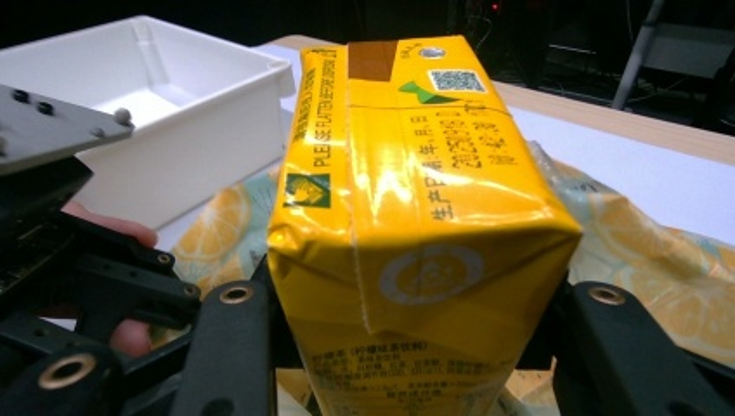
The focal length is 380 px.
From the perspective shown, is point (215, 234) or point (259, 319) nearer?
point (259, 319)

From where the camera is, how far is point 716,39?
1150 mm

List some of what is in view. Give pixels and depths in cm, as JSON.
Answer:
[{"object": "carton", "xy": [416, 200], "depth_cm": 5.9}]

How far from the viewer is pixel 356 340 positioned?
71mm

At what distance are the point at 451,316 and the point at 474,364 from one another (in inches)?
0.72

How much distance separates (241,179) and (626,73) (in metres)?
1.55

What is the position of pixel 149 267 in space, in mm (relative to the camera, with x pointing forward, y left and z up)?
(168, 97, -27)

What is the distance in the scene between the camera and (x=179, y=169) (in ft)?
0.87

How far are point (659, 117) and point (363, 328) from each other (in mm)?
1825

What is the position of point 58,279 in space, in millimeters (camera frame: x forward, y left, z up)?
(137, 113, -27)

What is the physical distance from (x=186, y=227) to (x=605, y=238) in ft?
0.86

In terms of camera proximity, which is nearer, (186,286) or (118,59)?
(186,286)

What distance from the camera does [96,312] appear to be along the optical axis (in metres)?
0.15

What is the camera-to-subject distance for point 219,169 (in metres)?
0.29

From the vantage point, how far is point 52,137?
0.12m

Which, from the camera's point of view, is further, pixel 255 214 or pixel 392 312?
pixel 255 214

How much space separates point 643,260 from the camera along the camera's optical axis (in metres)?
0.15

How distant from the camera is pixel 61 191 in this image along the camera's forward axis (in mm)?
122
